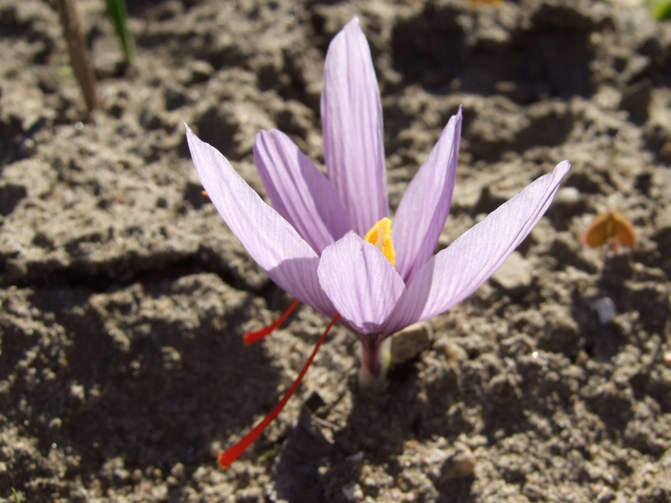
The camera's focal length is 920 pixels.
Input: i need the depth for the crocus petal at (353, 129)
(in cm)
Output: 12.2 cm
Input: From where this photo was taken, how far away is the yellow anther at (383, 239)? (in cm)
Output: 11.6 cm
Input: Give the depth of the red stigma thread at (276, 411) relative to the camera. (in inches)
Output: 4.7 in
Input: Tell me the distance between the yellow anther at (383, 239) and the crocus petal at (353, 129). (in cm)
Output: 1.6 cm
